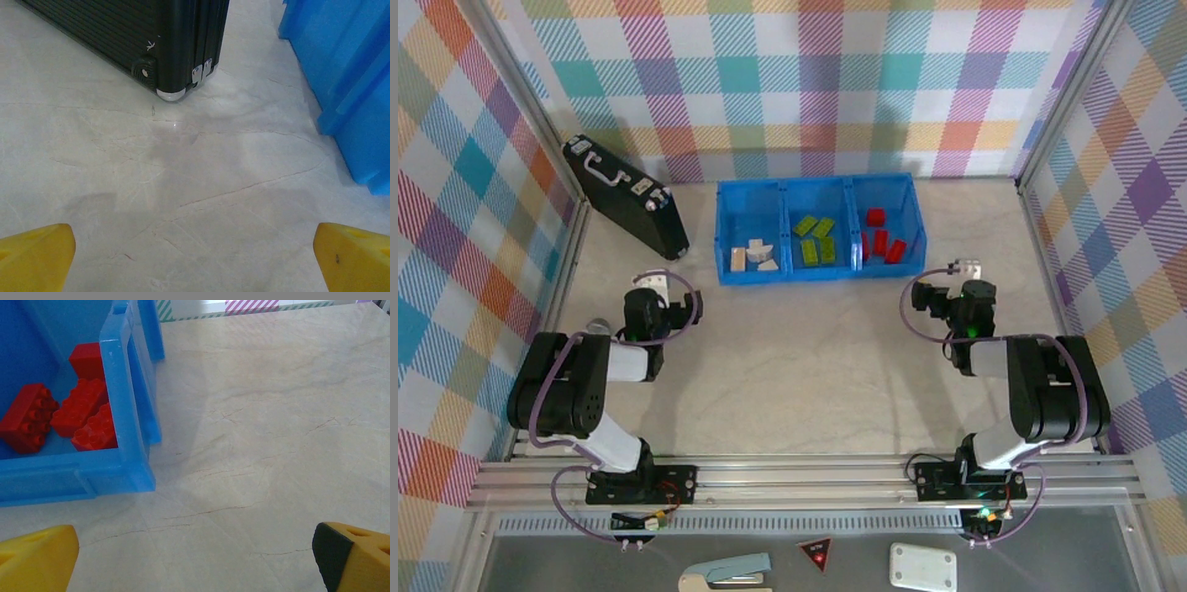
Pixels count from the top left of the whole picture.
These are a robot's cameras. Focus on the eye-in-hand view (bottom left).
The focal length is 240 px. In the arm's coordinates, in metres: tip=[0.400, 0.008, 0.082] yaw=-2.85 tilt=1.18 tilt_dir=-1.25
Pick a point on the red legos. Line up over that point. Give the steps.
Red legos: at (58, 414)
Where the gripper would land: (204, 578)
Error right in the picture ≈ -0.129 m
Error up in the picture ≈ 0.132 m
Picture right, in the arm's axes = (cos(yaw), sin(yaw)) = (cos(-2.85), sin(-2.85)) = (-0.958, -0.287)
Picture up, in the arm's axes = (-sin(yaw), cos(yaw)) = (0.287, -0.958)
Move = error right * picture right + error up * picture up = -0.129 * (-0.958, -0.287) + 0.132 * (0.287, -0.958) = (0.161, -0.089) m
New position = tip + move = (0.400, 0.008) + (0.161, -0.089) = (0.561, -0.081) m
Length of the move = sqrt(0.161^2 + (-0.089)^2) = 0.184 m
Lined up to begin with (within 0.02 m)? 0.184 >= 0.02, so no
